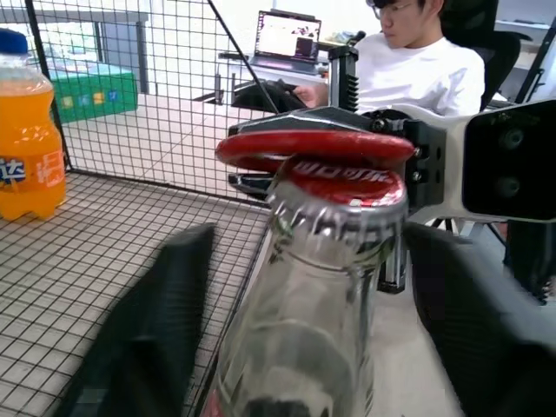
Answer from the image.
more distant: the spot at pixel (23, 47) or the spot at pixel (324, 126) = the spot at pixel (23, 47)
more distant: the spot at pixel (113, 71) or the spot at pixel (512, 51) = the spot at pixel (512, 51)
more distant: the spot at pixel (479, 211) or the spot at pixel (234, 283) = the spot at pixel (234, 283)
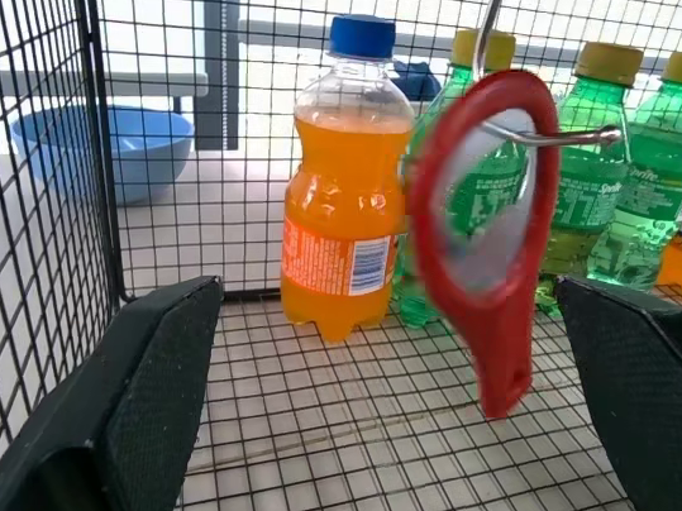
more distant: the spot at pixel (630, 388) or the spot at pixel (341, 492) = the spot at pixel (341, 492)
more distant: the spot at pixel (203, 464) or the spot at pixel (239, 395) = the spot at pixel (239, 395)
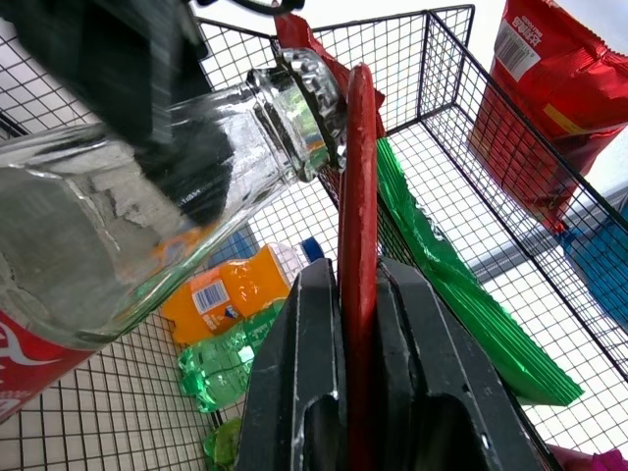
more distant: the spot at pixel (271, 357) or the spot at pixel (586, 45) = the spot at pixel (586, 45)
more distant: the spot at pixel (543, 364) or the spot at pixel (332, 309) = the spot at pixel (543, 364)
